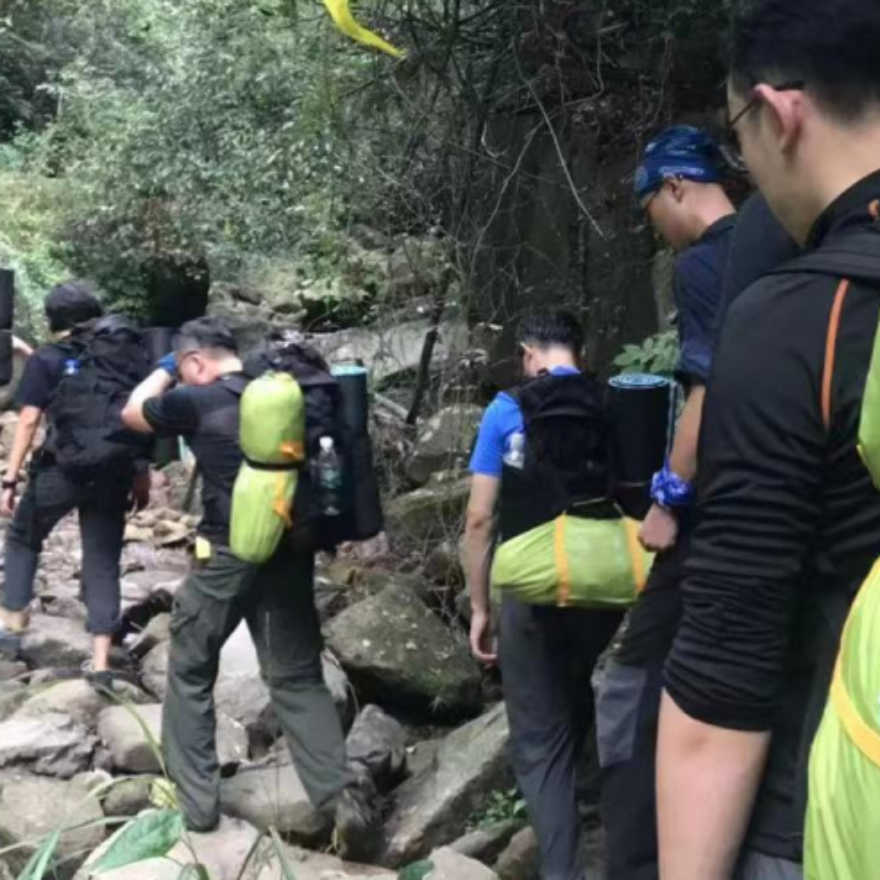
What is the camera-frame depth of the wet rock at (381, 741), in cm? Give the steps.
Opposite edges: (347, 731), (406, 771)
Actual size across the view ≈ 29.1 cm
Size in the image = √((406 − 347)² + (771 − 731)²) = 71 px
Focal length ≈ 1180 px
Depth = focal length × actual size ÷ size in the image = 1180 × 29.1 ÷ 71 = 483.6 cm
